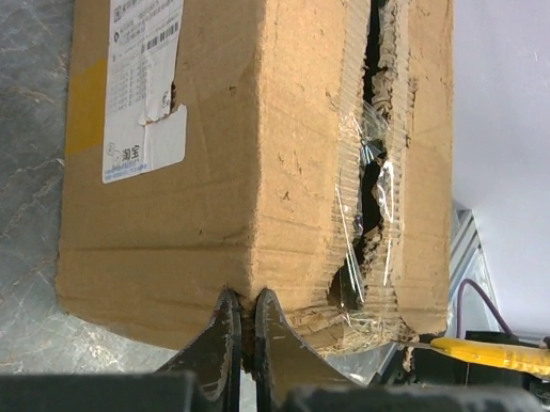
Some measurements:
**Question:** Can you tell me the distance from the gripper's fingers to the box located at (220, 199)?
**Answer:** 3.8 cm

